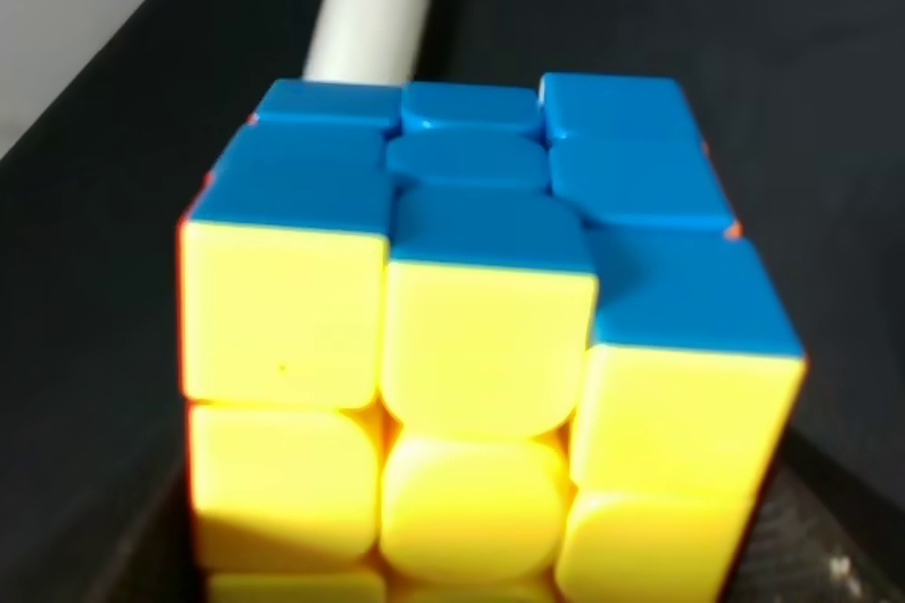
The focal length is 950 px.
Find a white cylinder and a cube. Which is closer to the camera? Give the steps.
White cylinder: pixel (374, 10), depth ≈ 44.8 cm
Cube: pixel (283, 478), depth ≈ 8.8 cm
Comparison: 8.8 < 44.8
Closer: cube
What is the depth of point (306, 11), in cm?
51.3
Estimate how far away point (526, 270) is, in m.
0.08
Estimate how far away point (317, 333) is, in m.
0.08
